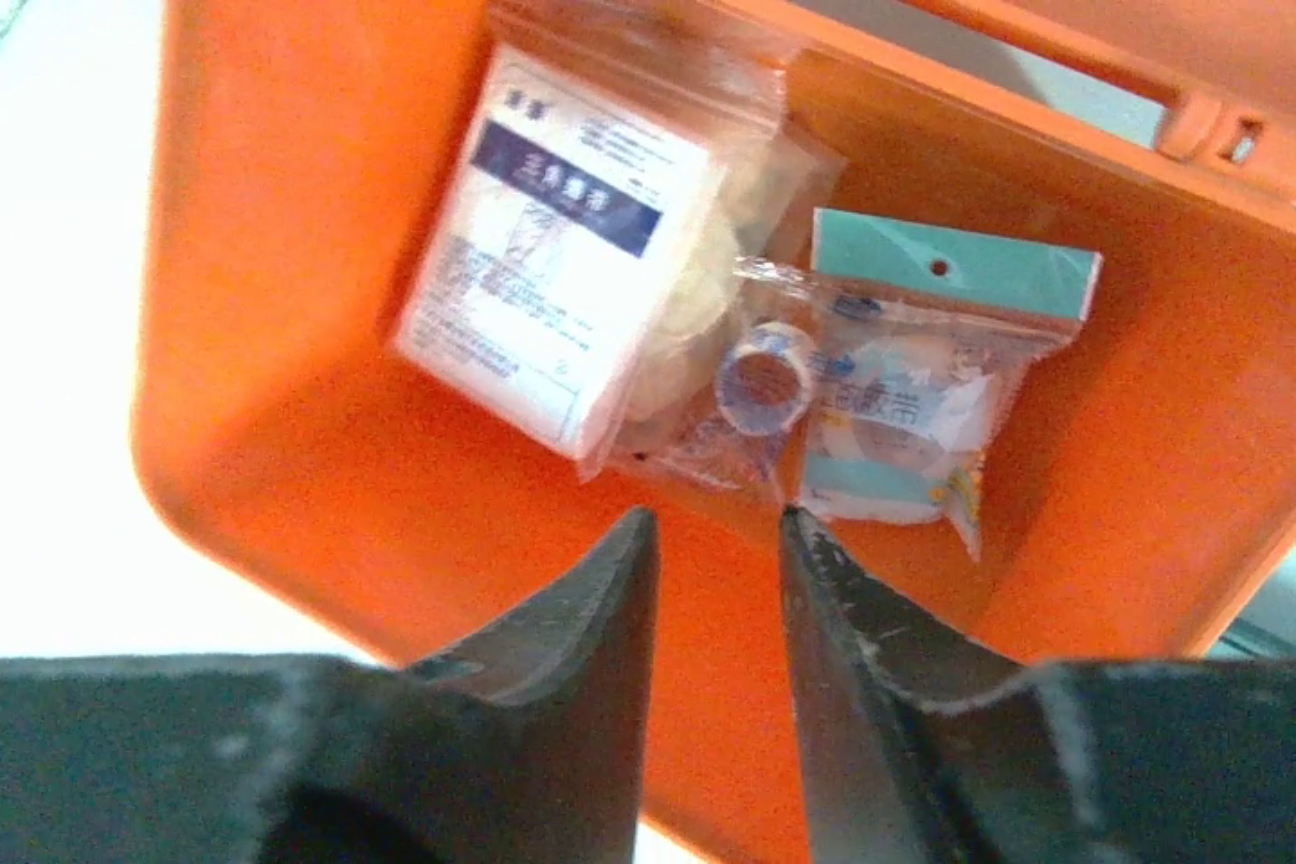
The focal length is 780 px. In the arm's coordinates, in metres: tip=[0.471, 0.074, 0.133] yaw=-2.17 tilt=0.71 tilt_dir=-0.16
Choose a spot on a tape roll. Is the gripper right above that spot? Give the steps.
Tape roll: pixel (764, 386)
Spot straight below the gripper: (828, 415)
Offset right in the image ≈ -0.018 m
Offset up in the image ≈ 0.009 m
Image right, in the arm's axes = (cos(yaw), sin(yaw)) = (cos(-2.17), sin(-2.17)) = (-0.564, -0.826)
Image up, in the arm's axes = (-sin(yaw), cos(yaw)) = (0.826, -0.564)
Move = offset right × image right + offset up × image up = -0.018 × (-0.564, -0.826) + 0.009 × (0.826, -0.564) = (0.018, 0.010) m
Target = tip + move = (0.471, 0.074) + (0.018, 0.010) = (0.489, 0.084) m
Distance to move = √(0.018² + 0.010²) = 0.021 m
Lined up (within 0.02 m)? 0.021 ≥ 0.02, so no
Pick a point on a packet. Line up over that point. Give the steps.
Packet: pixel (632, 94)
Spot straight below the gripper: (828, 415)
Offset right in the image ≈ -0.047 m
Offset up in the image ≈ 0.089 m
Image right, in the arm's axes = (cos(yaw), sin(yaw)) = (cos(-2.17), sin(-2.17)) = (-0.564, -0.826)
Image up, in the arm's axes = (-sin(yaw), cos(yaw)) = (0.826, -0.564)
Move = offset right × image right + offset up × image up = -0.047 × (-0.564, -0.826) + 0.089 × (0.826, -0.564) = (0.100, -0.011) m
Target = tip + move = (0.471, 0.074) + (0.100, -0.011) = (0.571, 0.063) m
Distance to move = √(0.100² + (-0.011)²) = 0.101 m
Lined up to begin with (within 0.02 m)? 0.101 ≥ 0.02, so no
